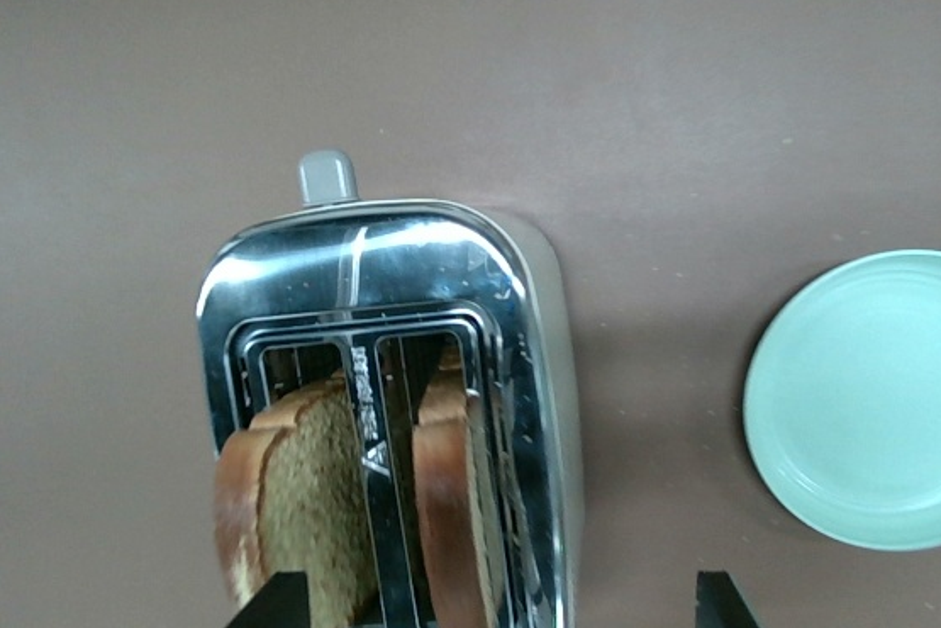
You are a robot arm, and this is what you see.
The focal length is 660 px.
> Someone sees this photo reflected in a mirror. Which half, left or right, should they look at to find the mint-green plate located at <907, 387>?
left
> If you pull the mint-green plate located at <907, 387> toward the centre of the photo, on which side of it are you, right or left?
left
